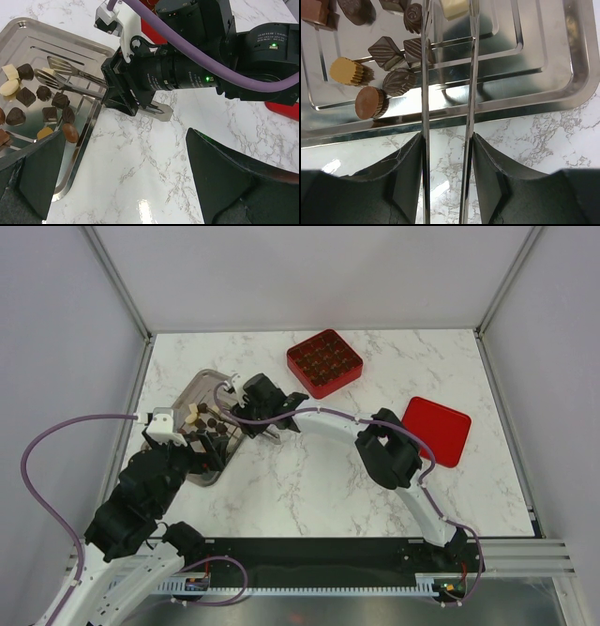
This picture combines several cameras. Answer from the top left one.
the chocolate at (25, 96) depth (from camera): 402 millimetres.
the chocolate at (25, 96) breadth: 32 millimetres.
